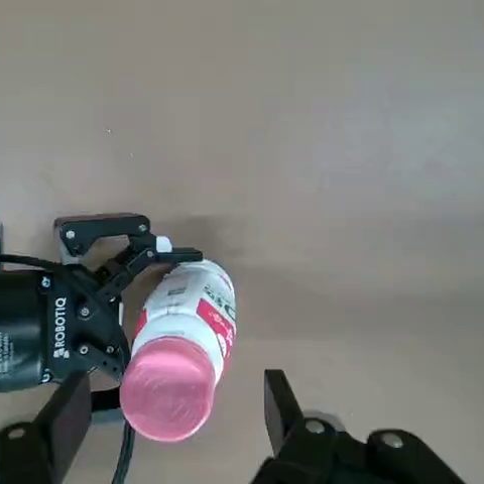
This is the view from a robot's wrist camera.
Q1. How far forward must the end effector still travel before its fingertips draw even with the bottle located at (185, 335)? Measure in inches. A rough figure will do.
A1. 1 in along the approach axis.

